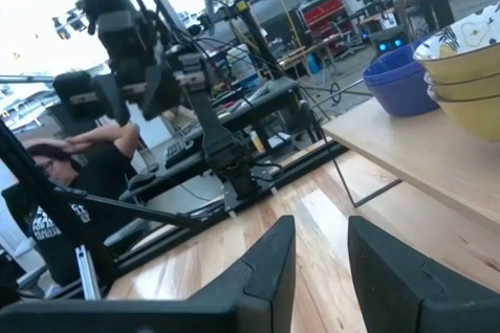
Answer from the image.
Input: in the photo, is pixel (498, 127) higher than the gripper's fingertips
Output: Yes.
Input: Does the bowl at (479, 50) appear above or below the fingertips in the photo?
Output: In the photo, the bowl at (479, 50) is above the fingertips.
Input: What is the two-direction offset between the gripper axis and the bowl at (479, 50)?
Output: Correction is 89mm right and 51mm up.
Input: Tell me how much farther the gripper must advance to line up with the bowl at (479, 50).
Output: Looks like 89mm.
